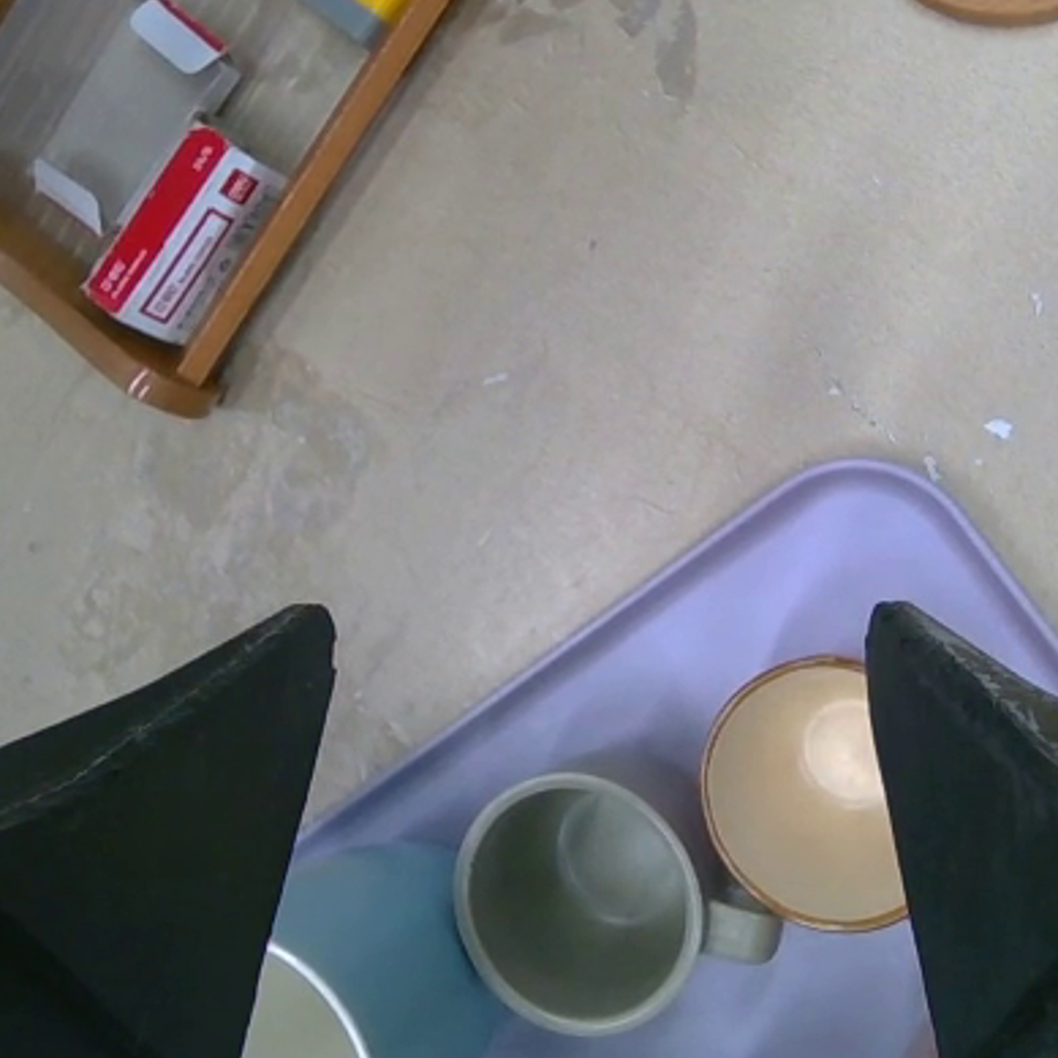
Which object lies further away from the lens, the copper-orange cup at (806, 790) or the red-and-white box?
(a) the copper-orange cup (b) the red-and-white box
b
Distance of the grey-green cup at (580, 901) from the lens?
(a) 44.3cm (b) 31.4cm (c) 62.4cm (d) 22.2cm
b
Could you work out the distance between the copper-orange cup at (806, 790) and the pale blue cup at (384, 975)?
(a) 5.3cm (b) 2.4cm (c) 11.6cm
c
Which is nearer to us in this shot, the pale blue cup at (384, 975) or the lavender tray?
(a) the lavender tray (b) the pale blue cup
b
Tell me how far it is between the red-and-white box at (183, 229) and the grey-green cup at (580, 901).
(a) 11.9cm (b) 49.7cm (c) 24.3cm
c
